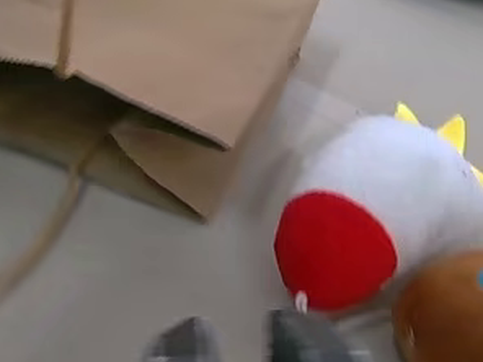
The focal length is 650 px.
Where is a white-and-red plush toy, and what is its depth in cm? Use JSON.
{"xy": [390, 198], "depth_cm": 23.3}
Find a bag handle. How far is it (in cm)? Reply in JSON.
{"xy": [10, 276], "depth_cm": 24.3}
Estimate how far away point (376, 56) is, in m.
0.395
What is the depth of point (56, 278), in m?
0.246
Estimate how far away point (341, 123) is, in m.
0.339
